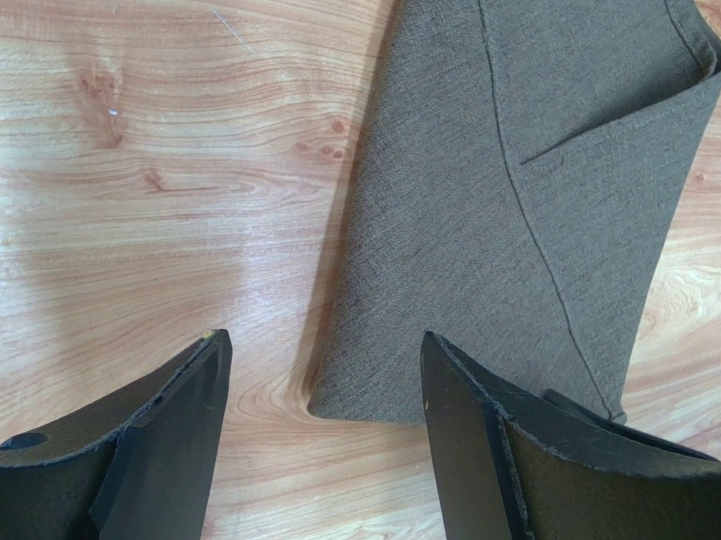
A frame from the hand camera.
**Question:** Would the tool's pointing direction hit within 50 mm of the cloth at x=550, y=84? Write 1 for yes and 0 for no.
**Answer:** 0

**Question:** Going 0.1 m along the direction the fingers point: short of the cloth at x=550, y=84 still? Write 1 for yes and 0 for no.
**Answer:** 1

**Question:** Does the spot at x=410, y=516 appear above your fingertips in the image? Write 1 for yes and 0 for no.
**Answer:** 0

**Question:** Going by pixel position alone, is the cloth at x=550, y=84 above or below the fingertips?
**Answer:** above

